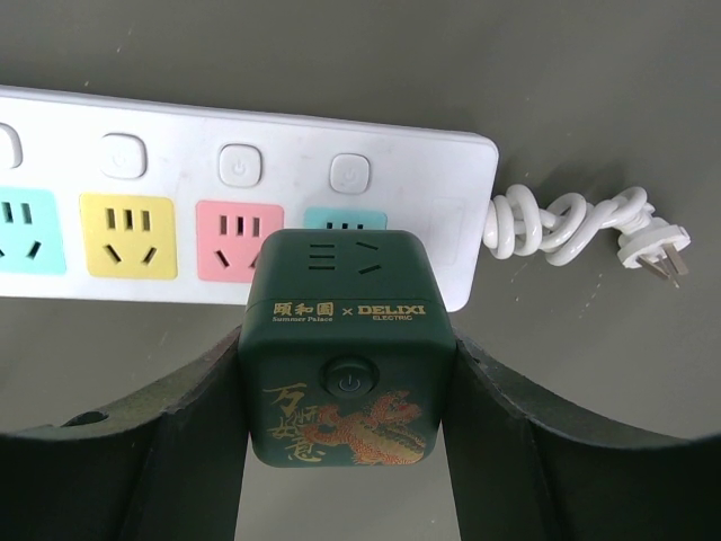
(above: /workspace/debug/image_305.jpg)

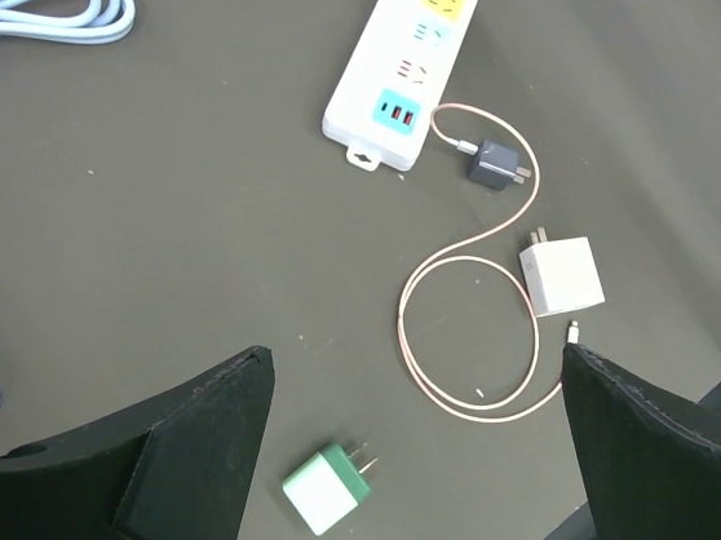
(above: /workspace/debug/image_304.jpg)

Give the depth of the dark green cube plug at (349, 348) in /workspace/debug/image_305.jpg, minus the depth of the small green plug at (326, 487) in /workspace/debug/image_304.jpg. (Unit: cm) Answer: -21.4
